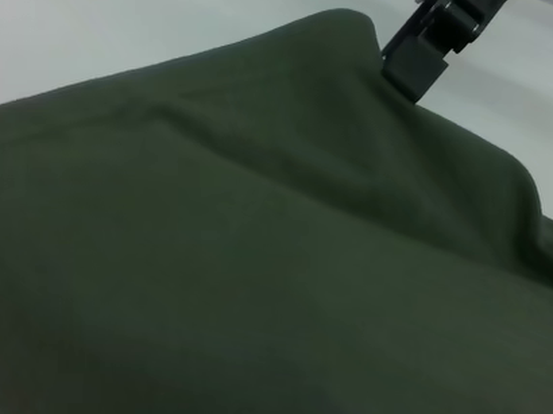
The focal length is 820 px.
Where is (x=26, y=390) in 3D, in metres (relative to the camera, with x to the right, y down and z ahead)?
(-0.065, 0.048, 0.211)

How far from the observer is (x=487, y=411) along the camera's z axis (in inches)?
10.16

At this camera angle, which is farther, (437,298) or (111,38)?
(111,38)

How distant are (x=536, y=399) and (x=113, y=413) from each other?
0.141m

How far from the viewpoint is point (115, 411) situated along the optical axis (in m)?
0.209

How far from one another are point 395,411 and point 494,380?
0.047 metres

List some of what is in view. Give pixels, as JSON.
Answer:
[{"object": "shirt", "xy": [196, 291]}]

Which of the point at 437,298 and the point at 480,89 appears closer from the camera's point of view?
the point at 437,298

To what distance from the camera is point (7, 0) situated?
0.440 m

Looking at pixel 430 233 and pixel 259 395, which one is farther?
pixel 430 233

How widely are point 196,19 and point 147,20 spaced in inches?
1.39

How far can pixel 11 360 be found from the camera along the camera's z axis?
0.213 m

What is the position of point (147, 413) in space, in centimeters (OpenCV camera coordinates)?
(-3.3, 5.3, 21.0)

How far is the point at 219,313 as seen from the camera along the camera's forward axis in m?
0.249

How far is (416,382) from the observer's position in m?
0.258

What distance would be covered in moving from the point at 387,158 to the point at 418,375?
0.416ft

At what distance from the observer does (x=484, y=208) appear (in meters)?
0.366

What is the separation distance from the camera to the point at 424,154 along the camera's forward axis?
1.233 ft
